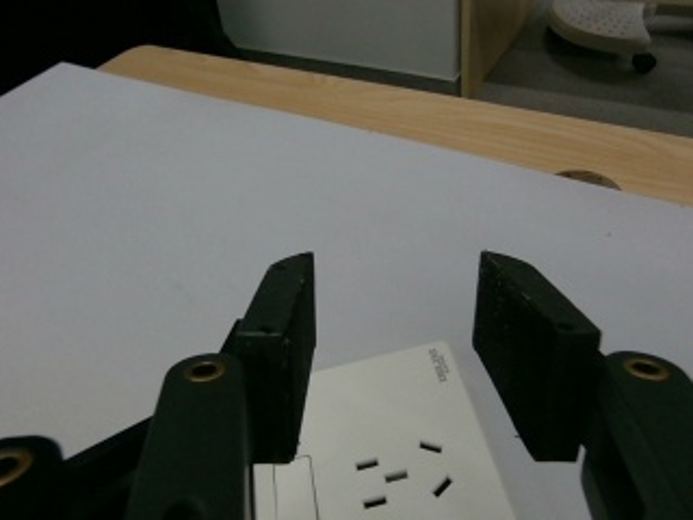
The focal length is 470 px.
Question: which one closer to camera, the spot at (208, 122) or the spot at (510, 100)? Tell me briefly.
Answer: Closer: the spot at (208, 122)

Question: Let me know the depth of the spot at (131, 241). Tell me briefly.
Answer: Depth: 0.31 metres.

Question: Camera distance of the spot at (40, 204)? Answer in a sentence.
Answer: I'd say 0.35 metres.

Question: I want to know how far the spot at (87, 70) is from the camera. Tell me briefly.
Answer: Somewhere near 0.51 metres.

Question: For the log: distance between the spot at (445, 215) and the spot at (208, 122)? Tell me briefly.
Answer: Around 0.23 metres.

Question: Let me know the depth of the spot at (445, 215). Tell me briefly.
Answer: 0.28 metres or so.

